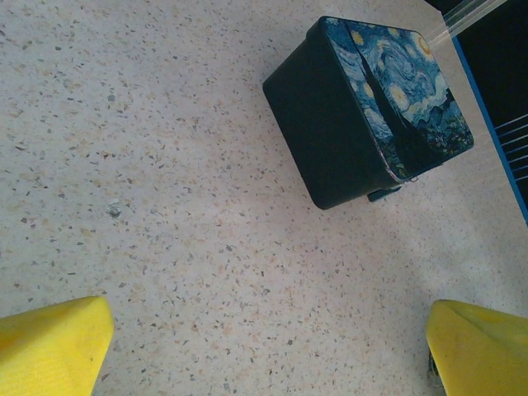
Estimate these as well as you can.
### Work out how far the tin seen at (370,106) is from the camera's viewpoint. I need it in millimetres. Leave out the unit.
219

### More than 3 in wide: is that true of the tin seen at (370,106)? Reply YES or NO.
YES

